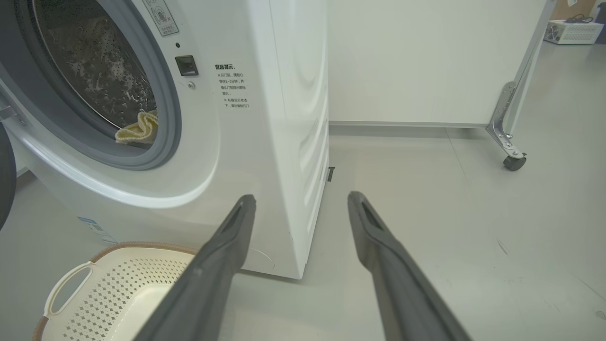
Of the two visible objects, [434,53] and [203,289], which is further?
[434,53]

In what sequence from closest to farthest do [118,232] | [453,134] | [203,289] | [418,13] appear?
[203,289], [118,232], [418,13], [453,134]

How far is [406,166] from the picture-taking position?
79.3 cm

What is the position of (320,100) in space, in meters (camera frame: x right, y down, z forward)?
(0.046, -0.172, 0.563)

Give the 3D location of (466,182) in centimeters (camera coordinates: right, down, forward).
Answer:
(51.2, 3.3, 71.1)

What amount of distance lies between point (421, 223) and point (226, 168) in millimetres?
534

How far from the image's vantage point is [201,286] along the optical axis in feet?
0.207

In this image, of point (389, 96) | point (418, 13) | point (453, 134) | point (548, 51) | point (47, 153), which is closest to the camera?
point (47, 153)

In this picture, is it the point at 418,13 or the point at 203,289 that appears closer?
the point at 203,289

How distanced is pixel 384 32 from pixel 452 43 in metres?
0.204

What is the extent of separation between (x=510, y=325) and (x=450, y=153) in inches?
21.82

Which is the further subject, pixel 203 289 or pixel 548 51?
pixel 548 51

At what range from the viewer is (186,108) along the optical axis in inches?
12.06

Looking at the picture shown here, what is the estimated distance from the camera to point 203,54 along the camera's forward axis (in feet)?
0.770

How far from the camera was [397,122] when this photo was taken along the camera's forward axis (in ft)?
2.815

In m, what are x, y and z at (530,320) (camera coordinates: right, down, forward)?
(0.440, 0.286, 0.417)

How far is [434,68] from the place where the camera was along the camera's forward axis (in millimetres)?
724

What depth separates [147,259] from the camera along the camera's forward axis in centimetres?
50.5

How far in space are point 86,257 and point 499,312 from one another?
1030 millimetres

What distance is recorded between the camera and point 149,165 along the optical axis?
39.6cm

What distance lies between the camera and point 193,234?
1.567 ft

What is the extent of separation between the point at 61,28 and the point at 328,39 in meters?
0.637

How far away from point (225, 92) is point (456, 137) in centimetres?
93.3
